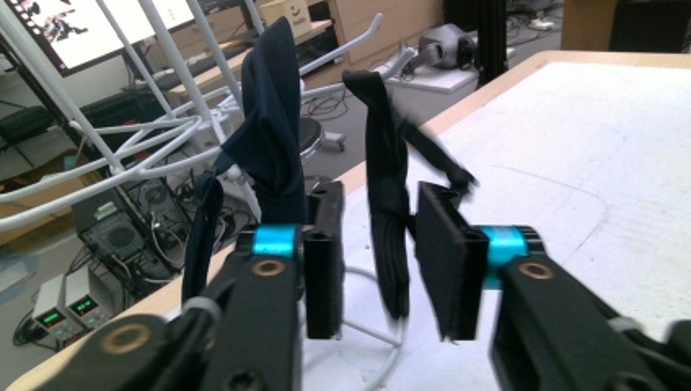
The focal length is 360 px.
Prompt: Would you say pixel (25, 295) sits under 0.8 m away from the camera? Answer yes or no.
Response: No.

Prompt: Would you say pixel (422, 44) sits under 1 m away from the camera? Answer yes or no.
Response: No.

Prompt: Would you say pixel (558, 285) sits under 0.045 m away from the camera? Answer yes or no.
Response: No.

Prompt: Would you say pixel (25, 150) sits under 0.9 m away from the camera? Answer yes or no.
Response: No.

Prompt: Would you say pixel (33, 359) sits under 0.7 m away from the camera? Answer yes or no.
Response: No.

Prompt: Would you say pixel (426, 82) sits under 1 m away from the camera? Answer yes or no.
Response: No.

